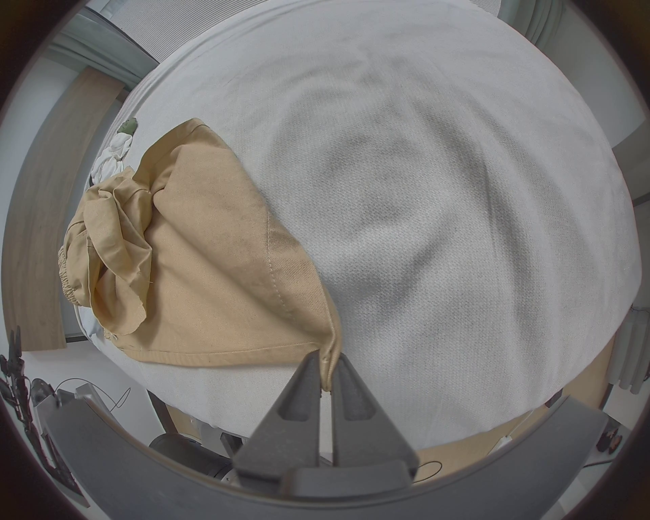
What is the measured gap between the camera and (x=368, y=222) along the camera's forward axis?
112 mm

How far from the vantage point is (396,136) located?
0.354ft

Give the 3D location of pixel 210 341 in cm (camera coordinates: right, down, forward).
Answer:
(-9.5, 6.7, 12.2)

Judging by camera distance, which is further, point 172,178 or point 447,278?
point 172,178

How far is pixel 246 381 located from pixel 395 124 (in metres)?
0.242

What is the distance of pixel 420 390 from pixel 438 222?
4.80 inches

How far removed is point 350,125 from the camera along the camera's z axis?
11.5cm

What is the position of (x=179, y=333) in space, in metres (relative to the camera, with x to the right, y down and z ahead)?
(-0.139, 0.070, 0.129)

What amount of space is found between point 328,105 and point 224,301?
0.596ft

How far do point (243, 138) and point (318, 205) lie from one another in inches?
4.38

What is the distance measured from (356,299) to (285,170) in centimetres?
11.0

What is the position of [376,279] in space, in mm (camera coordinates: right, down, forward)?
(33, 12, 110)

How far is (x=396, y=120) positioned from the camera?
10.7cm

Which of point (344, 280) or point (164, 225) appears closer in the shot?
point (344, 280)

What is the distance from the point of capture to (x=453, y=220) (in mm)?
101

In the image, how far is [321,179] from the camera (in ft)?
0.392

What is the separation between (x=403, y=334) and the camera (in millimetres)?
105

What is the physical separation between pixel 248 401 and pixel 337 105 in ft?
0.884

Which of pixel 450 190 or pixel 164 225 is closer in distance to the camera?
pixel 450 190

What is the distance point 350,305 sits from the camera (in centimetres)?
11.2

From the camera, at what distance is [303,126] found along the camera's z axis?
124 mm
